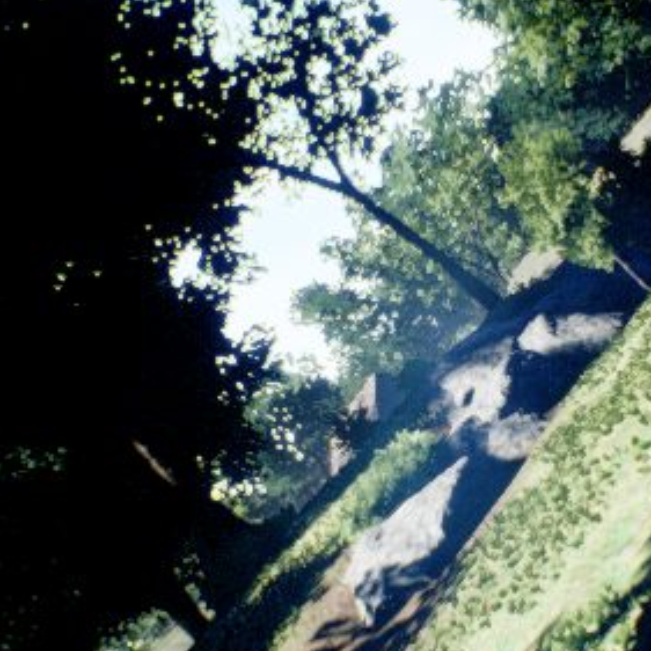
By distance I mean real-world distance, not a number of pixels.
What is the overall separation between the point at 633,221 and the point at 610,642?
13.7m

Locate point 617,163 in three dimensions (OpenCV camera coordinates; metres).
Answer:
(12.95, -7.14, 31.37)

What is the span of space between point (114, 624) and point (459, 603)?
40.9 metres

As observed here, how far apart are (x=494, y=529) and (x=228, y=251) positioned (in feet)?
97.5

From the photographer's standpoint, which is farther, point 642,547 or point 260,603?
point 260,603

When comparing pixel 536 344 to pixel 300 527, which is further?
pixel 300 527

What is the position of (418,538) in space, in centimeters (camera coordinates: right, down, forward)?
(174, 390, 1326)

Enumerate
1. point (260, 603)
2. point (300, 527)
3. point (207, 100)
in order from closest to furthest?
point (260, 603)
point (300, 527)
point (207, 100)

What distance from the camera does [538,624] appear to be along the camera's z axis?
5952 millimetres

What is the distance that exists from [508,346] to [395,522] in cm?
695

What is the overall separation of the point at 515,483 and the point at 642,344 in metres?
3.47

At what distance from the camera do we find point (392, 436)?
65.9 feet

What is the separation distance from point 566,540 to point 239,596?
16.5m

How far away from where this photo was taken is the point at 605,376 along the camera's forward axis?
45.9 ft

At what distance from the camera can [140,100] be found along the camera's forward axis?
31.3 m

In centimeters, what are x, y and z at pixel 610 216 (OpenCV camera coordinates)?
(627, -238, 1554)

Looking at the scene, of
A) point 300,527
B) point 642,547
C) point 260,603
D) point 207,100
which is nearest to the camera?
point 642,547

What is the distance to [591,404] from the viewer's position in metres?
12.7

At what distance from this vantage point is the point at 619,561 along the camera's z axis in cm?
543

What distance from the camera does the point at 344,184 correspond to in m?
31.6

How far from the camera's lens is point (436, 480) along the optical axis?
14.9 m

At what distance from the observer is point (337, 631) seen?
515 inches
